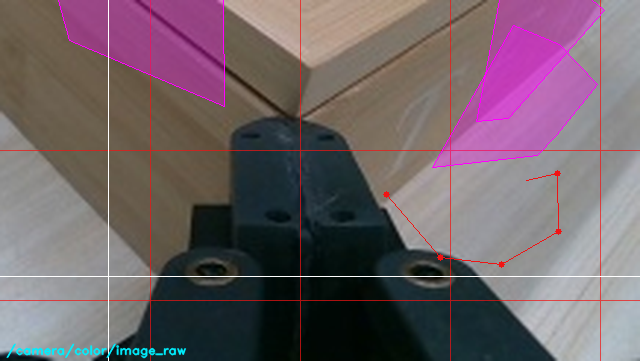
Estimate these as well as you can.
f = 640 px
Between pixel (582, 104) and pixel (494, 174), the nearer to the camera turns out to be pixel (494, 174).
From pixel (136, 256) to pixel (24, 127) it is 5.4 cm.
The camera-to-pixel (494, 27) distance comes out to 17.5 cm.
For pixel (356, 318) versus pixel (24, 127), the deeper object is pixel (24, 127).
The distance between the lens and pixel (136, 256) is 16.7 cm.
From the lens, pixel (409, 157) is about 19.1 cm away.
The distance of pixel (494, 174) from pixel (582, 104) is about 6.7 cm.
